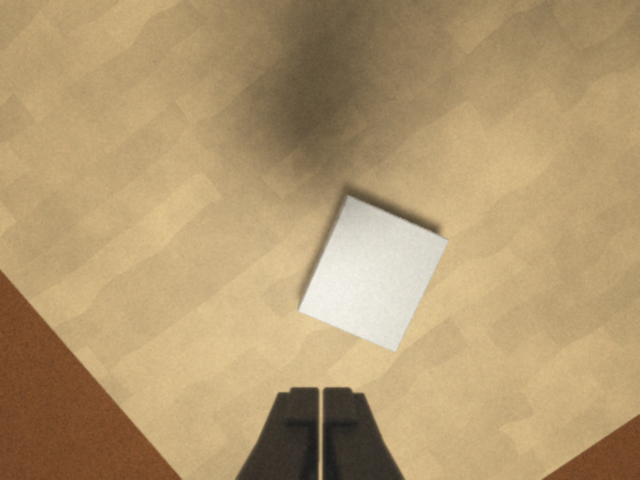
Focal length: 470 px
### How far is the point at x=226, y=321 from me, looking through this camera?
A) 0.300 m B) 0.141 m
A

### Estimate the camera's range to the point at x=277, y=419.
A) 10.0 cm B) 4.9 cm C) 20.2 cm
A

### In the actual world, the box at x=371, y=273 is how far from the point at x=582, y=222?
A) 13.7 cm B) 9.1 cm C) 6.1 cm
A

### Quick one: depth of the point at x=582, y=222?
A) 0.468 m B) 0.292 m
B

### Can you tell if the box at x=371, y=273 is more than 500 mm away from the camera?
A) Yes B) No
B

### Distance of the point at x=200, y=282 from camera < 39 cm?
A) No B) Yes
B

